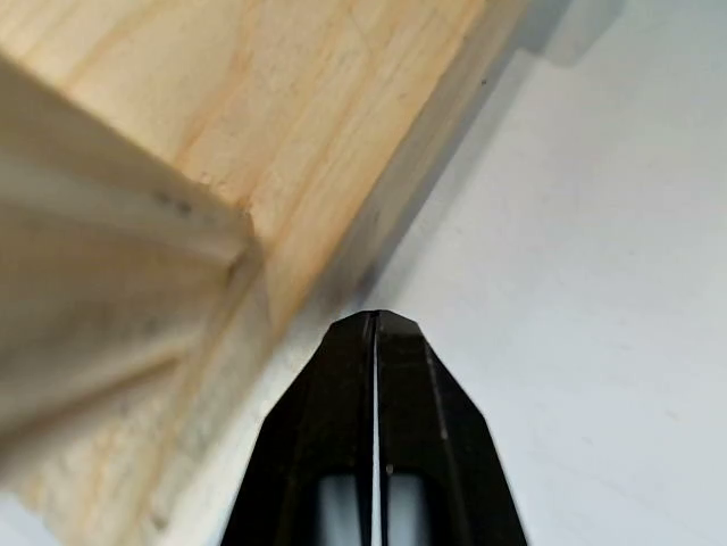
From the lens, pixel (310, 109) is about 9.8cm away.
Of pixel (126, 32) and pixel (349, 383), the one sitting further away is pixel (126, 32).
Seen from the camera, pixel (131, 431) lies at a depth of 9.4cm.
From the lens, pixel (152, 420) is about 9.3cm away.
As far as I can tell, pixel (38, 505) is 9.8cm from the camera.
Going straight from pixel (152, 420) to pixel (38, 505) covers 4.7cm.
From the viewpoint of this photo, pixel (376, 146) is 9.4cm away.
